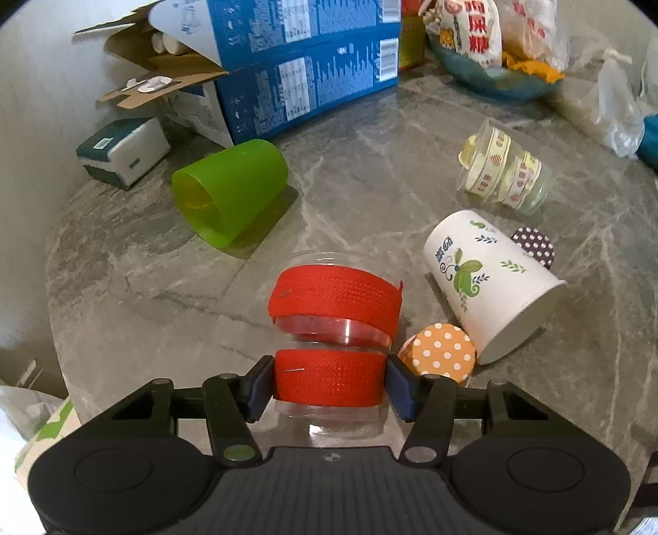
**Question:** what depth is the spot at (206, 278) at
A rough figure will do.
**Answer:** 24 cm

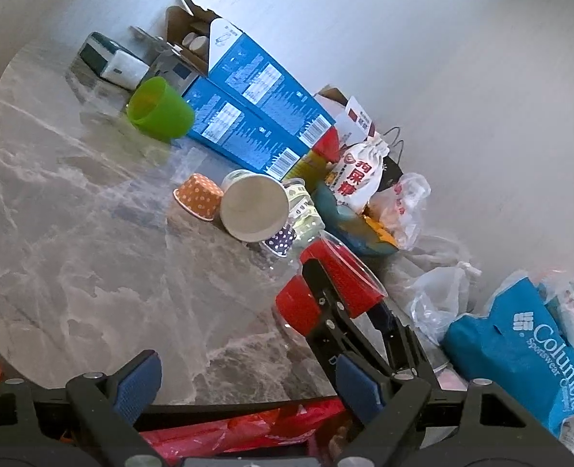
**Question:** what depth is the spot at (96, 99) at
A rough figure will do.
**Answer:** 43 cm

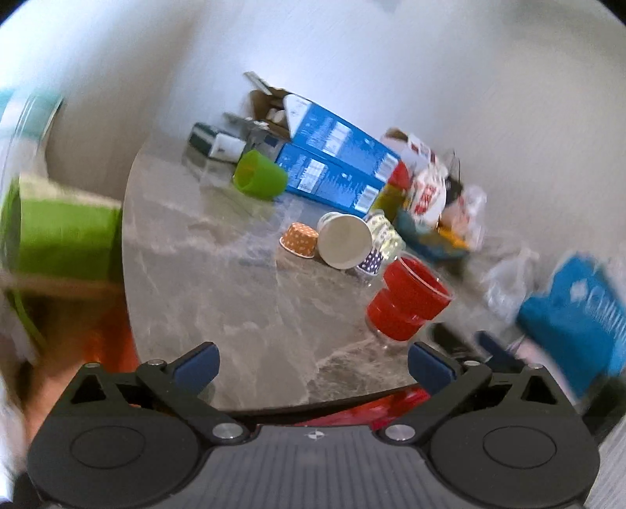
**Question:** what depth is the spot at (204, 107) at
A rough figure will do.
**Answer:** 65 cm

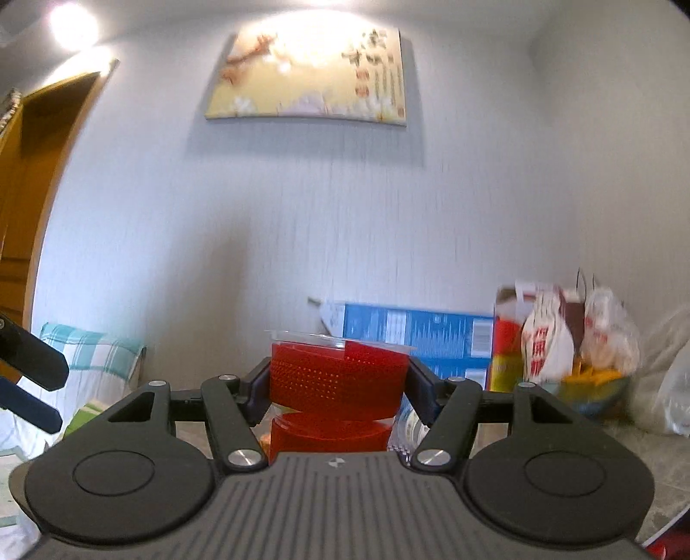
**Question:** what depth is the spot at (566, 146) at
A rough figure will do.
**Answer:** 98 cm

